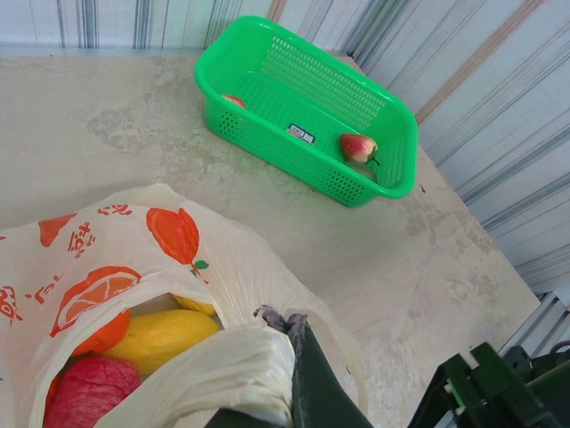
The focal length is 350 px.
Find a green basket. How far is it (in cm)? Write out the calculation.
Pixel: (268, 134)
Opposite edges: (202, 54), (415, 173)
Size in pixels = √((415 - 202)² + (173 - 54)²) = 244 px
Real size ≈ 37.6 cm
Depth = focal length × real size / size in pixels = 350 × 37.6 / 244 = 53.9 cm
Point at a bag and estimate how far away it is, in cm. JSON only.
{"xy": [179, 242], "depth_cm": 27.6}
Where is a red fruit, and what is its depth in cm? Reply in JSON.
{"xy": [85, 392], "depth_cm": 25.9}
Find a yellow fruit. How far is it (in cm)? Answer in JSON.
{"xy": [161, 334], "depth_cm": 33.1}
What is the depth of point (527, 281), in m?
0.740
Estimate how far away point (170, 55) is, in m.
0.628
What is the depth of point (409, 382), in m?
0.471
